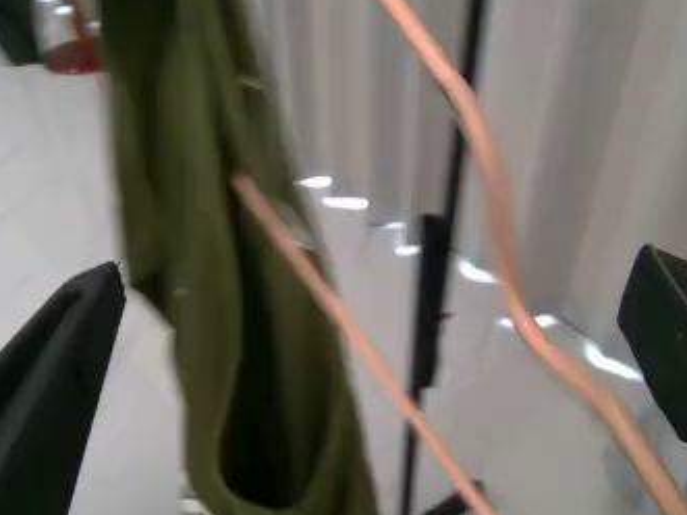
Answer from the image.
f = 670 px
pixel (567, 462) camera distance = 140 centimetres
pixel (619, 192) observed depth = 141 centimetres
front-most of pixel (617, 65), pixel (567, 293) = Pixel (617, 65)
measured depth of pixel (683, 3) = 113 centimetres
